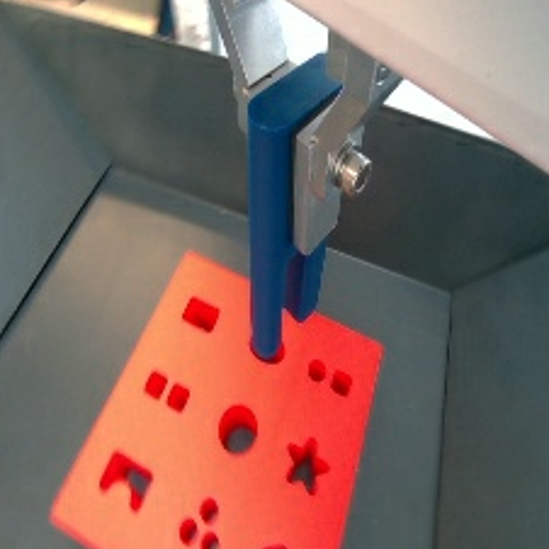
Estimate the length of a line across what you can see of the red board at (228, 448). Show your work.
Real size: about 22.7 cm
Endpoints: (116, 392), (348, 508)
Size in the image = sqrt((348 - 116)^2 + (508 - 392)^2) = 259 px
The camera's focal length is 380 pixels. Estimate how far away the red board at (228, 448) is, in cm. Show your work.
Distance = focal length * real size / size in the image = 380 * 22.7 / 259 = 33.3 cm
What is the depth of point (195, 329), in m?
0.390
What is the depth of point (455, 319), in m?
0.454
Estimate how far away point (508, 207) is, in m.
0.405
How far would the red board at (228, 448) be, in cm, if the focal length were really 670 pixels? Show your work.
Distance = focal length * real size / size in the image = 670 * 22.7 / 259 = 58.7 cm
